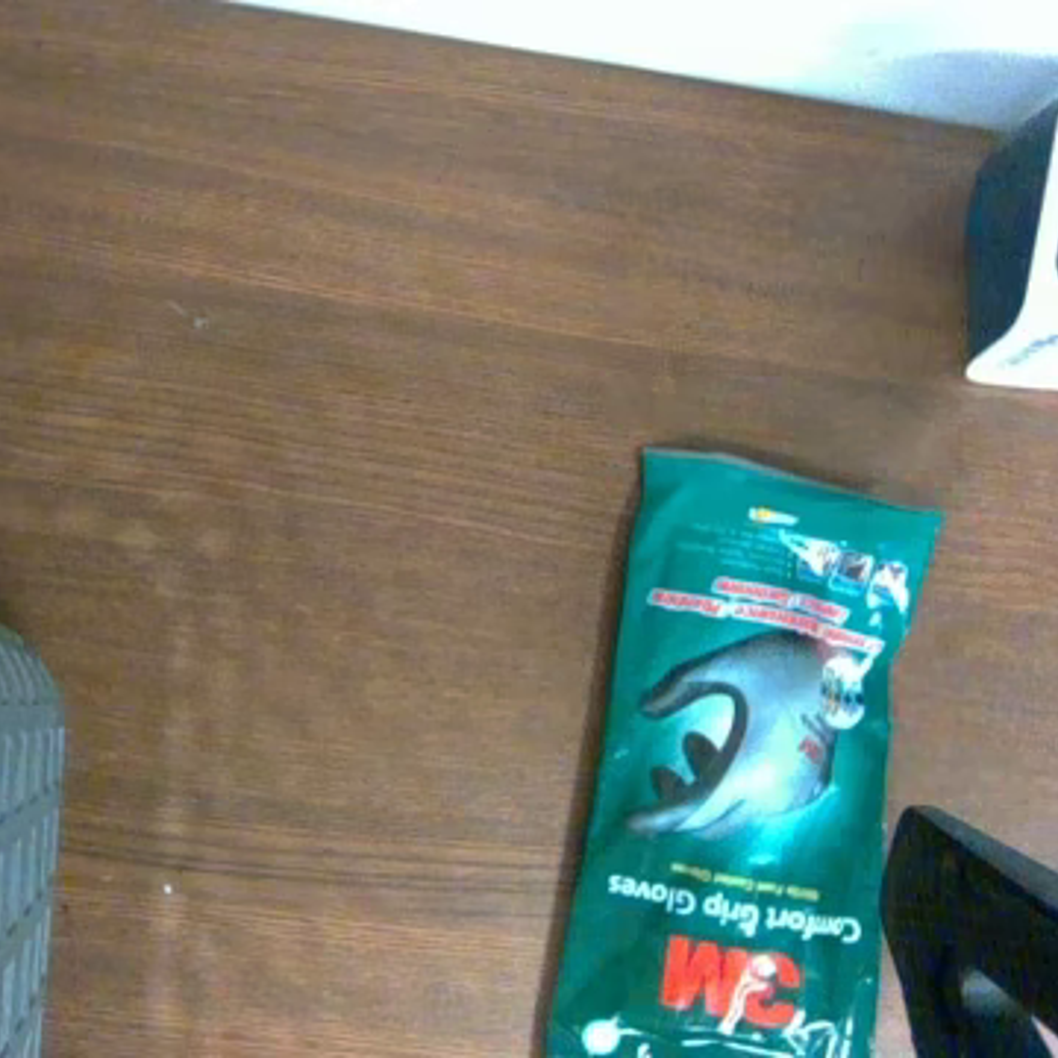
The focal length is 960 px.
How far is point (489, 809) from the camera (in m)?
0.430
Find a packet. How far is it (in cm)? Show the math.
Pixel: (721, 959)
Edges: (604, 752), (884, 792)
Size in pixels = sqrt((884 - 604)^2 + (792 - 752)^2) = 283 px
Physical size ≈ 12.6 cm
Distance from the camera = focal length * physical size / size in pixels = 960 * 12.6 / 283 = 42.7 cm
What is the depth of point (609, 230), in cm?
47.6
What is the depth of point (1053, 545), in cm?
47.1
